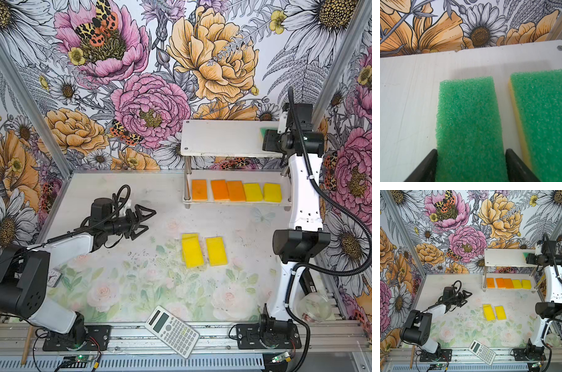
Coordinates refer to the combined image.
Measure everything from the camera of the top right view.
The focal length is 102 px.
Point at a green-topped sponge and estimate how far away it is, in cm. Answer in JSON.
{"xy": [467, 113], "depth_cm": 10.6}
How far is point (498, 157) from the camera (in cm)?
8.7
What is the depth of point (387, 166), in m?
0.111
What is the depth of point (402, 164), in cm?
11.1
